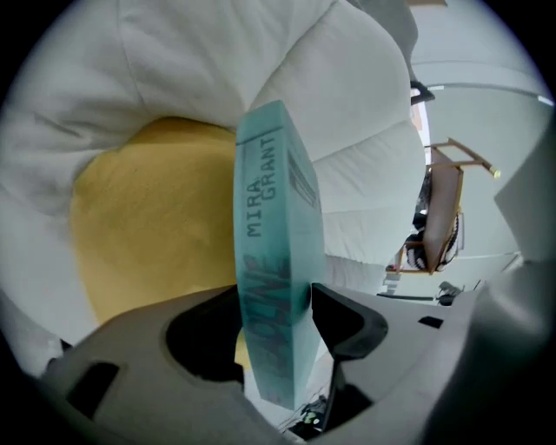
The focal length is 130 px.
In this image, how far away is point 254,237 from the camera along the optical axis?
0.069m

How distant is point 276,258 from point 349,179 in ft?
1.058

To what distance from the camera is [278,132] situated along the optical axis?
70 mm

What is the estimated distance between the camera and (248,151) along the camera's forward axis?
74 millimetres

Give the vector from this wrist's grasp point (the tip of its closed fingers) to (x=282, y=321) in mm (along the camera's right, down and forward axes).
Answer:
(-6, 1, -48)

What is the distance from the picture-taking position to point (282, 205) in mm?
65

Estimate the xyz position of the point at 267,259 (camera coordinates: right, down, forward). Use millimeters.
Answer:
(-6, 19, 66)

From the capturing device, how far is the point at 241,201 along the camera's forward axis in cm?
7.3

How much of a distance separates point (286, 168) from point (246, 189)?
0.025 m

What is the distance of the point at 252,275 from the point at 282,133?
0.084 m

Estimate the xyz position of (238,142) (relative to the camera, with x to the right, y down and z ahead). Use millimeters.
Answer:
(-26, -53, 76)

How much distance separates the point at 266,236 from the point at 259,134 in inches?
2.52

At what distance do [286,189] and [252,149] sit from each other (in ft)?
0.118

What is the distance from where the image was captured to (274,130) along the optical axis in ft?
0.231

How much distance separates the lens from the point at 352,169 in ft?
0.921

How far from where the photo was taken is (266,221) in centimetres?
6.8

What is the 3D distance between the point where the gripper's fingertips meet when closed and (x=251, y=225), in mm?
69

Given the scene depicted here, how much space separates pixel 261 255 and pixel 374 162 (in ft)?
1.129

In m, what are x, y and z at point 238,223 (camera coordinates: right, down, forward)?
(-0.023, 0.001, 0.072)

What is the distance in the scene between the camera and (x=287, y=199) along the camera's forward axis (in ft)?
0.215
